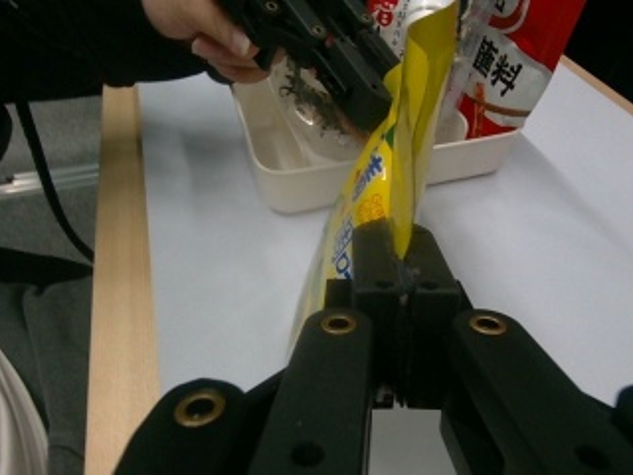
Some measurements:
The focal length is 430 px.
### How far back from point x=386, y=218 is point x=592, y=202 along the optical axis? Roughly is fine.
Roughly 0.23m

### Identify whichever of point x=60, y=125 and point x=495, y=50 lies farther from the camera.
Point x=60, y=125

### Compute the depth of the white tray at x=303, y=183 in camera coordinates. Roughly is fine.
Roughly 0.31m

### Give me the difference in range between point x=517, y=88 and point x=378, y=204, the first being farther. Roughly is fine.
Roughly 0.18m

